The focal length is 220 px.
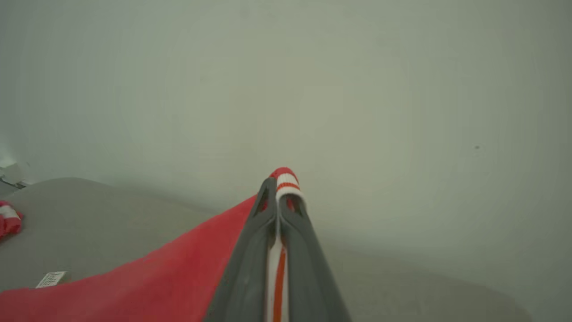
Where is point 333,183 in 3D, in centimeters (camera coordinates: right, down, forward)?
(11.1, 1.3, 52.5)

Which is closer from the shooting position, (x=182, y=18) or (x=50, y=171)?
(x=182, y=18)

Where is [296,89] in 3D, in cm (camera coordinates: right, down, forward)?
(2.0, -18.3, 45.1)

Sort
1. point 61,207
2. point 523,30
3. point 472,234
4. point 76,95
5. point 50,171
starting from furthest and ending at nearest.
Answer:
point 50,171 > point 76,95 > point 472,234 > point 61,207 > point 523,30

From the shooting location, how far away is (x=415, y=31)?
1.183 feet

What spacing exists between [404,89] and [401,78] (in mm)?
19

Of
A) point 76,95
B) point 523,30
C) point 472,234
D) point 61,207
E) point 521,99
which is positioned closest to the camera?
point 523,30

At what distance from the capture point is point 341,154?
48.8 centimetres

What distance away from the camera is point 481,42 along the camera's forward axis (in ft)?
1.124

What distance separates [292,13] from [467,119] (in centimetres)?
37.8

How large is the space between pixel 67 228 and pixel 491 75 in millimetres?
795

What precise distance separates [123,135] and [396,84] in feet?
2.354

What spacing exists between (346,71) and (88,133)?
2.533 ft

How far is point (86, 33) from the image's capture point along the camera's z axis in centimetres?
51.6

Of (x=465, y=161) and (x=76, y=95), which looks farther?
(x=76, y=95)

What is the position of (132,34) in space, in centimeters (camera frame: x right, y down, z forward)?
(-35.8, -33.1, 48.9)

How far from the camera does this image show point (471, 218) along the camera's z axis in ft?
1.563

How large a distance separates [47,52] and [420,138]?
3.246ft

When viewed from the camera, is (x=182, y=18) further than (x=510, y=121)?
Yes

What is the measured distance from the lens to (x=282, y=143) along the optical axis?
1.683ft

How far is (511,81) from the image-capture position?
1.159ft

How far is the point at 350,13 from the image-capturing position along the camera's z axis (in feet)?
1.220

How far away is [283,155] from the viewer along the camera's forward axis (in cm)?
52.6
